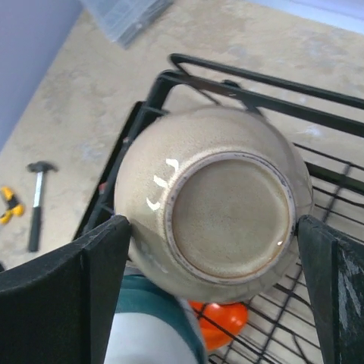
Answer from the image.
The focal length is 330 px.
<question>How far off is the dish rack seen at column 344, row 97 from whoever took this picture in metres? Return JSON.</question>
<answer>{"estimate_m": 0.133}</answer>
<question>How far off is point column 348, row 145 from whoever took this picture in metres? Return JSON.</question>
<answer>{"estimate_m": 0.383}</answer>
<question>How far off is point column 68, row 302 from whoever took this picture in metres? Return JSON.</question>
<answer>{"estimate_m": 0.092}</answer>
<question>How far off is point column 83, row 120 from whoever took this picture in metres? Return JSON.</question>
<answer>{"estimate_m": 0.627}</answer>
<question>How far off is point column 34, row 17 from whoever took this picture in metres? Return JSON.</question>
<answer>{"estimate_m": 0.690}</answer>
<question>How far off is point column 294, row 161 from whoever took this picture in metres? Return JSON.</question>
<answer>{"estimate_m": 0.146}</answer>
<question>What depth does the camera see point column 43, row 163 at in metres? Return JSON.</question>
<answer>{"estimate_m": 0.637}</answer>
